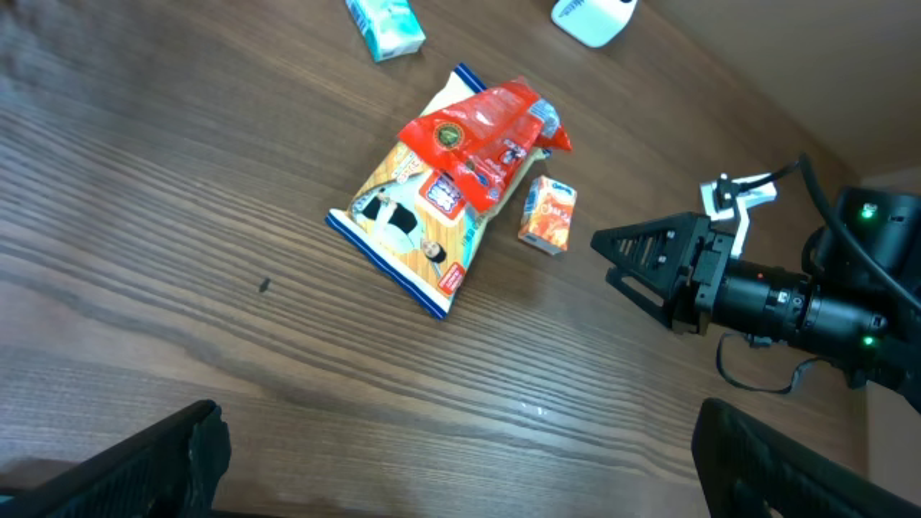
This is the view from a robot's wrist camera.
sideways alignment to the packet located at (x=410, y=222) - 45 mm to the left
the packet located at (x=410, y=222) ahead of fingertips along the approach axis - 313 mm
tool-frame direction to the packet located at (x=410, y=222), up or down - down
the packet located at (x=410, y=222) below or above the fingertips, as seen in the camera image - above
